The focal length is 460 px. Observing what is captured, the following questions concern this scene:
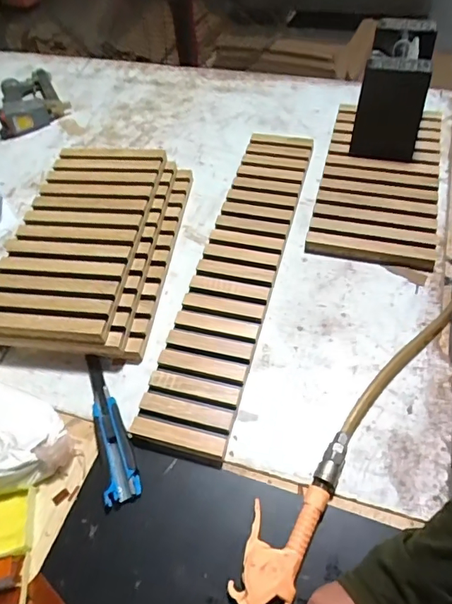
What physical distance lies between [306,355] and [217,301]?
0.450ft

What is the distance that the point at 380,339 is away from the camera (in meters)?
0.597

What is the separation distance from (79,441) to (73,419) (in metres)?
0.027

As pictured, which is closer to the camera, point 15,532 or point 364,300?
point 15,532

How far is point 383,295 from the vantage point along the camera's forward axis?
636mm

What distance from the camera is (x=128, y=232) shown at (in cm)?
65.2

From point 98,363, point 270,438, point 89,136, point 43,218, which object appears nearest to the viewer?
point 270,438

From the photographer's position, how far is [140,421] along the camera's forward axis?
537 millimetres

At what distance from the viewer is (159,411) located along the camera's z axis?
0.544 meters

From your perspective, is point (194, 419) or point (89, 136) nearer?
point (194, 419)

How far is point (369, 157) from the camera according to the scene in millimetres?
770

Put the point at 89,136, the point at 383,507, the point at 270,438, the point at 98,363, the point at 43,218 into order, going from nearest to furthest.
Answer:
the point at 383,507 < the point at 270,438 < the point at 98,363 < the point at 43,218 < the point at 89,136

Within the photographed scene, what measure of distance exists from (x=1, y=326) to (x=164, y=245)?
0.817 ft

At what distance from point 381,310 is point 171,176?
391 mm

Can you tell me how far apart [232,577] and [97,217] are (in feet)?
1.612

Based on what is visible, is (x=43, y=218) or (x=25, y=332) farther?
(x=43, y=218)

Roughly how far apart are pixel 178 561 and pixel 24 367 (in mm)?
317

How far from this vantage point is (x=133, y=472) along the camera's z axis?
1.673 feet

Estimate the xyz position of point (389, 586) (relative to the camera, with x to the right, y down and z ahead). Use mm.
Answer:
(140, 243, 395)

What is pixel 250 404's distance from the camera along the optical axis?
56.1 centimetres

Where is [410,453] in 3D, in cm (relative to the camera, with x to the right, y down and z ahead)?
(20.5, 16.7, 51.2)

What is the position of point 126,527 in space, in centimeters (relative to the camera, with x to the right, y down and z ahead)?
(-10.6, 24.0, 49.2)

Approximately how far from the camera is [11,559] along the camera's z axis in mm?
473
